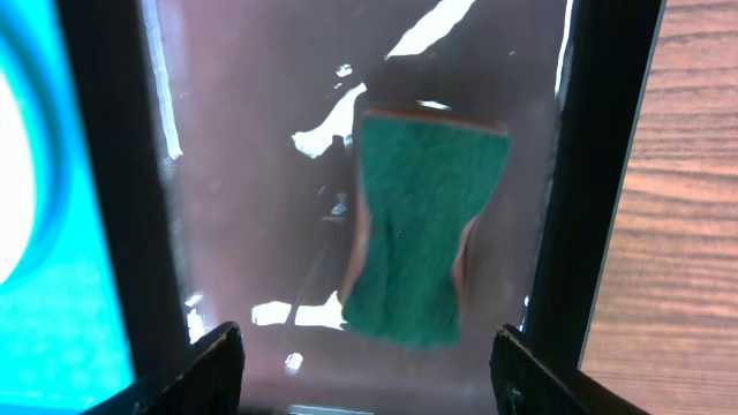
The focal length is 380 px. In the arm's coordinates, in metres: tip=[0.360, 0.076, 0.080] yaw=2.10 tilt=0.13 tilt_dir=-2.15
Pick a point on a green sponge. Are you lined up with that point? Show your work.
Green sponge: at (431, 157)
Where the gripper would land: (373, 259)
Gap right in the picture: about 0.019 m
Gap up in the picture: about 0.039 m
Picture right, in the arm's axes = (cos(yaw), sin(yaw)) = (cos(2.10), sin(2.10)) = (-0.505, 0.863)
Picture up, in the arm's axes = (-sin(yaw), cos(yaw)) = (-0.863, -0.505)
Move = gap right * picture right + gap up * picture up = 0.019 * (-0.505, 0.863) + 0.039 * (-0.863, -0.505) = (-0.043, -0.003) m
New position = tip + move = (0.360, 0.076) + (-0.043, -0.003) = (0.317, 0.073) m
Length of the move = sqrt((-0.043)^2 + (-0.003)^2) = 0.043 m
Lined up (within 0.02 m)? 0.043 >= 0.02, so no
